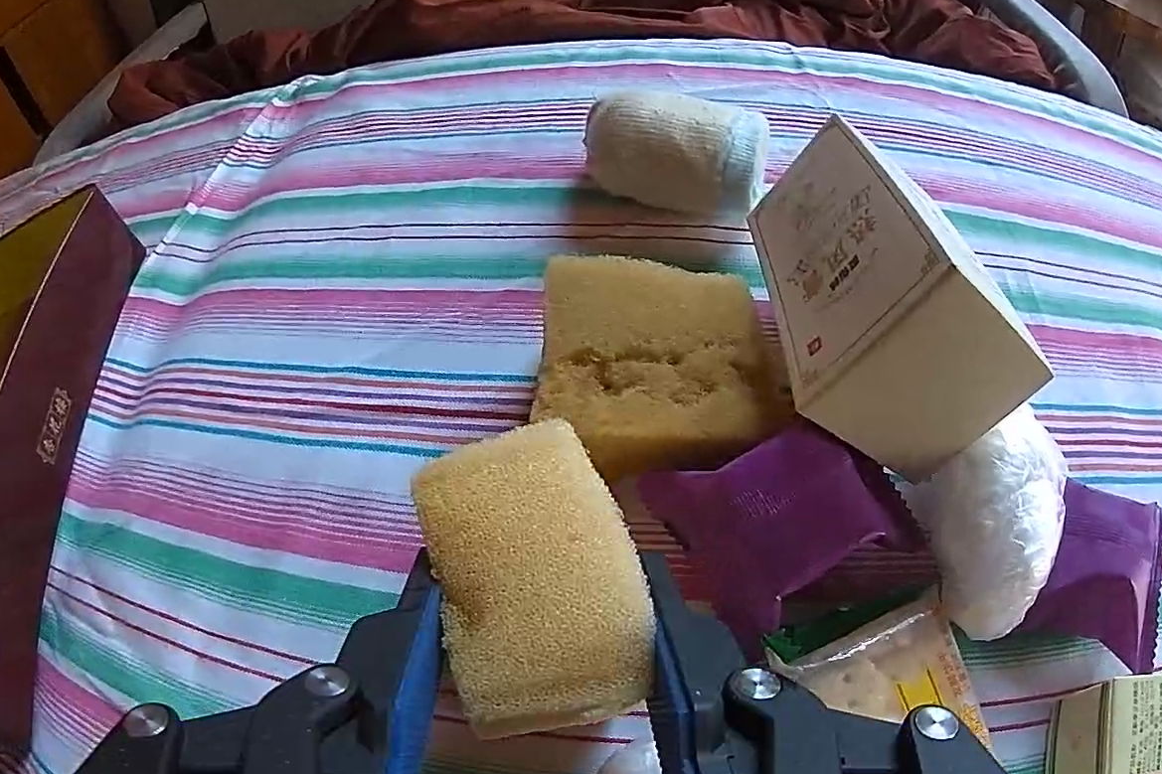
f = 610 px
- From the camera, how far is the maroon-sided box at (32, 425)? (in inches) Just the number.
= 7.4
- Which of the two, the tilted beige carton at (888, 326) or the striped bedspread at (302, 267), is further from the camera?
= striped bedspread
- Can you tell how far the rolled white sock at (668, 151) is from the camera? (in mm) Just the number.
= 212
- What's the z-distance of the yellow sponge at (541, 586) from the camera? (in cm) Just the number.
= 9.9
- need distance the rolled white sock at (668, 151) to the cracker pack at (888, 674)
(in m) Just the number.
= 0.188
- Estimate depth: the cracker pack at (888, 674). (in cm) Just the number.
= 11.7
